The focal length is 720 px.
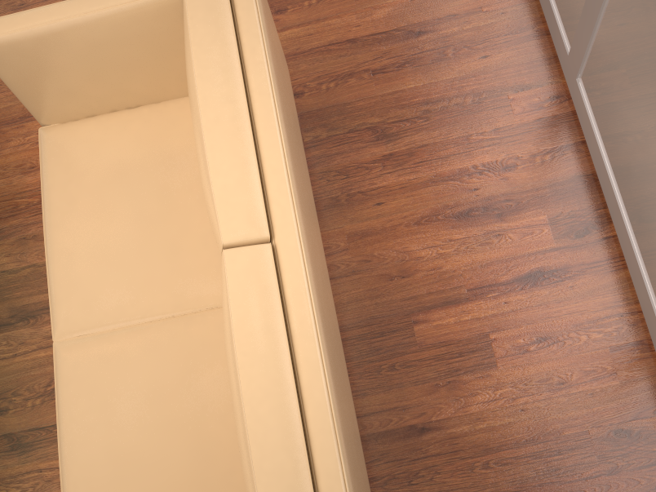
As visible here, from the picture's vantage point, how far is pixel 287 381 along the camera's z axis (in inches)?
64.5

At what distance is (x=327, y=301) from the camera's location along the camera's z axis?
205 centimetres

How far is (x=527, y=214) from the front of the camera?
2.57 m

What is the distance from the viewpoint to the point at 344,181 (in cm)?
270

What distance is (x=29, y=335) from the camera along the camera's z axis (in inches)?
104

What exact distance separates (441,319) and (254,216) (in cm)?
95

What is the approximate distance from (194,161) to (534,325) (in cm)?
125

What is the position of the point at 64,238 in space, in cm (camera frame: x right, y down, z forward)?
(-84, -2, 229)

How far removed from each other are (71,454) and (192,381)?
1.32 ft

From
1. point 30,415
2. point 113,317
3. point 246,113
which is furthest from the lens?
point 30,415

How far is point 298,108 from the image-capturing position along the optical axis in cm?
283

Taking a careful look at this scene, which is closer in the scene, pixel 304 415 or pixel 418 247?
pixel 304 415

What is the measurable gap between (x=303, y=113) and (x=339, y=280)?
70cm

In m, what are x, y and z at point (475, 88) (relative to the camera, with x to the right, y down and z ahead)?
(0.56, -0.59, 2.76)

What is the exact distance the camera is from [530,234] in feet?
8.33

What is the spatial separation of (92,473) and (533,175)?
1779mm

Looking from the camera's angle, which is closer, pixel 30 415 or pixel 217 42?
pixel 217 42

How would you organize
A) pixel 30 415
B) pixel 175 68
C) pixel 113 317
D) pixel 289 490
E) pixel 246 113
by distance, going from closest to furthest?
pixel 289 490 < pixel 246 113 < pixel 113 317 < pixel 175 68 < pixel 30 415

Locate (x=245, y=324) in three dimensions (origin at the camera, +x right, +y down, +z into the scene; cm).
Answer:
(-19, 18, 168)

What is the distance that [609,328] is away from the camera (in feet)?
7.84

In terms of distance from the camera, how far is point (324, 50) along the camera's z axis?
115 inches

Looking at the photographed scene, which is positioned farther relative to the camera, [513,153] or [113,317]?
[513,153]

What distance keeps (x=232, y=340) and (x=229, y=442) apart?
0.48m
